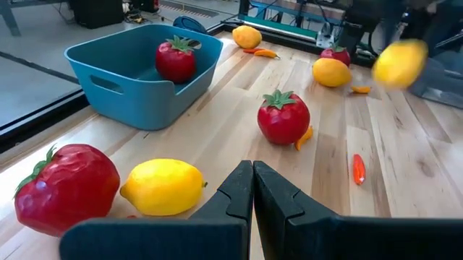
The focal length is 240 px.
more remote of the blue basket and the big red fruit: the blue basket
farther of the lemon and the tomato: the tomato
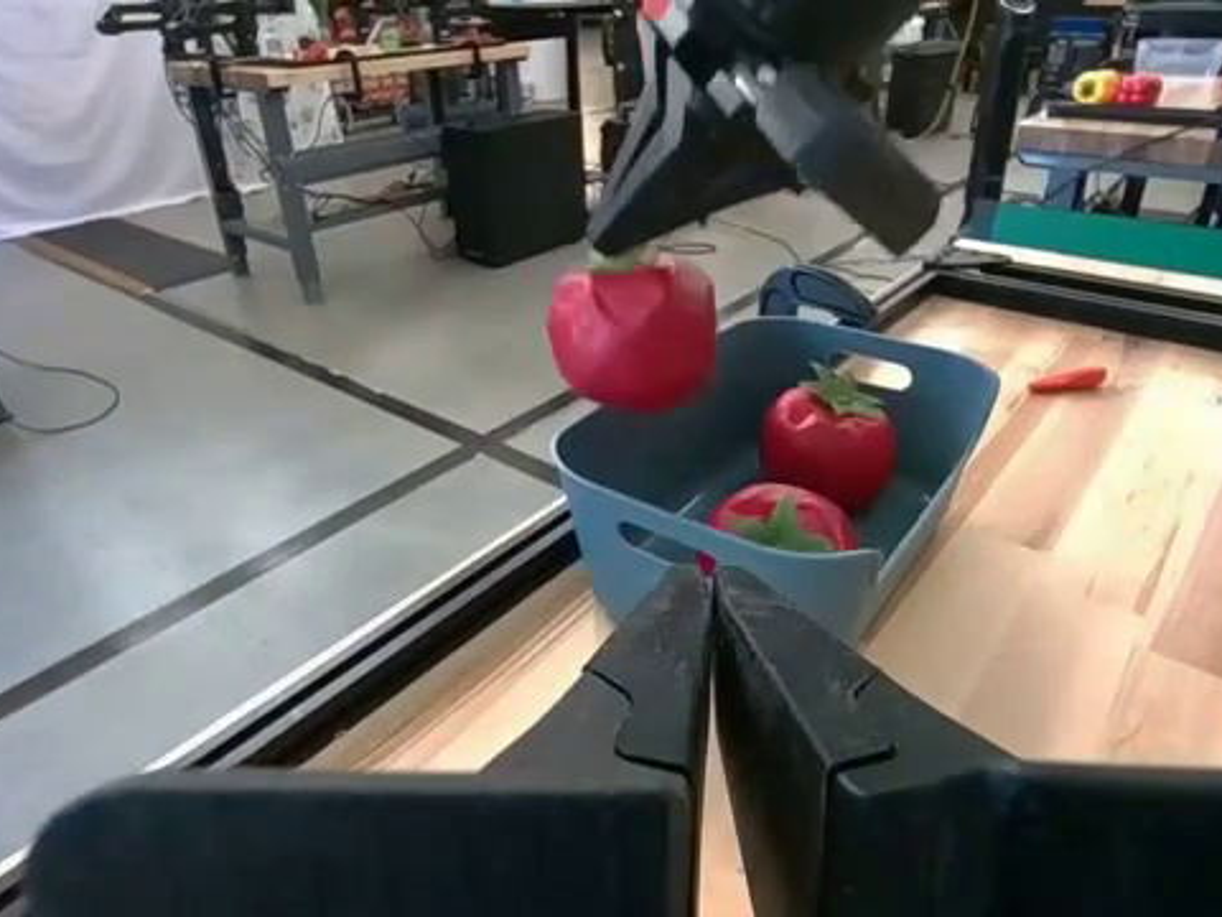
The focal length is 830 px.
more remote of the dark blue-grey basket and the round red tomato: the dark blue-grey basket
